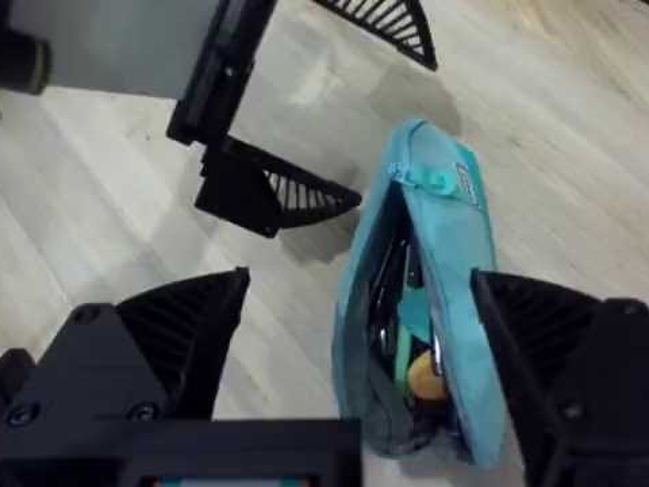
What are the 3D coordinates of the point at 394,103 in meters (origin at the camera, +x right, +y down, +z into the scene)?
(0.060, -0.121, 0.422)

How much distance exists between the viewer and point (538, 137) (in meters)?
0.380

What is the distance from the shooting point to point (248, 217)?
1.017 ft

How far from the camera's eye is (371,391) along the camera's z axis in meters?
0.335

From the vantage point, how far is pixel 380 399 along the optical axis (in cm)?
33.8

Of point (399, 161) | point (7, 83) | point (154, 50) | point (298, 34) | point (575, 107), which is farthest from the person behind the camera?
point (298, 34)

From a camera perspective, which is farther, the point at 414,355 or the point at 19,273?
the point at 19,273

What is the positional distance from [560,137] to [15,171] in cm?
52.5

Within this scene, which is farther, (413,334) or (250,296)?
(250,296)

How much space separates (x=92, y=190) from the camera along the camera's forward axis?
0.495m

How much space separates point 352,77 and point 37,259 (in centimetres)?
34.8

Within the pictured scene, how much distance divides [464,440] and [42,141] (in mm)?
494

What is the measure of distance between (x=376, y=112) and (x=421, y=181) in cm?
14.3

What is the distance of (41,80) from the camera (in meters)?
0.181

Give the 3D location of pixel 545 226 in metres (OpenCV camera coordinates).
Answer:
(0.167, -0.013, 0.364)

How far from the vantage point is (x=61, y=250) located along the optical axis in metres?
0.489

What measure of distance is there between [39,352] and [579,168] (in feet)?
1.616

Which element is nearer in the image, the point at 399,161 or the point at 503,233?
the point at 399,161

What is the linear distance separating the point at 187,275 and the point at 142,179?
110mm

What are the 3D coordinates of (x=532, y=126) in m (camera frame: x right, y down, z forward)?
(0.165, -0.093, 0.383)

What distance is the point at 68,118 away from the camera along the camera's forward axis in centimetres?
52.4

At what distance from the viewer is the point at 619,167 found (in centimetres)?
35.8

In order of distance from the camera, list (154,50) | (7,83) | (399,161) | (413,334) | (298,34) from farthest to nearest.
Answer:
1. (298,34)
2. (413,334)
3. (399,161)
4. (154,50)
5. (7,83)
